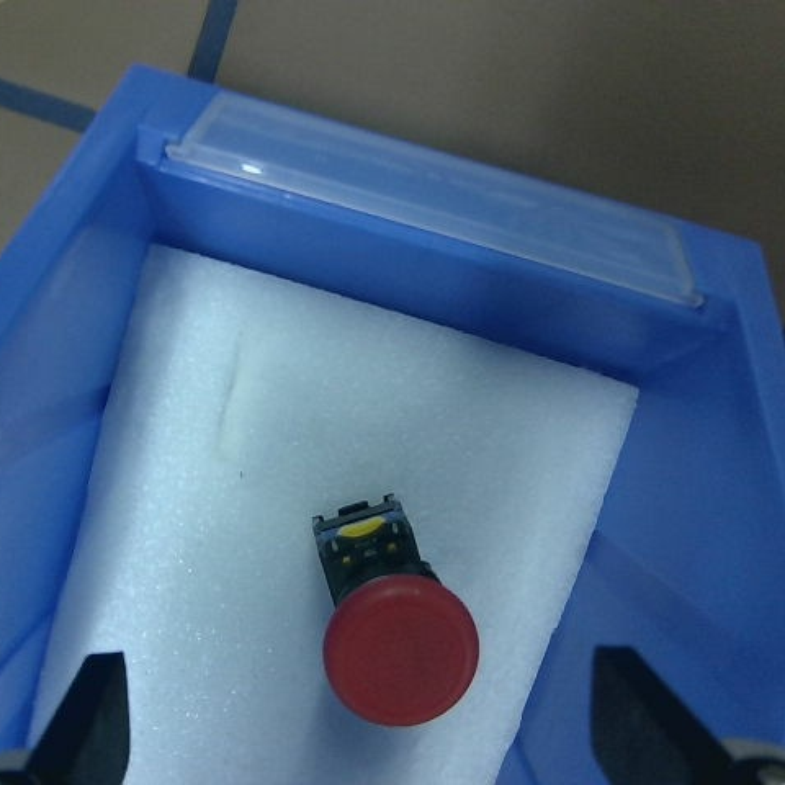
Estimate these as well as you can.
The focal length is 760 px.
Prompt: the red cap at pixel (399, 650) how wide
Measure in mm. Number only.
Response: 38

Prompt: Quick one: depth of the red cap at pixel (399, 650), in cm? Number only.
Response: 18.3

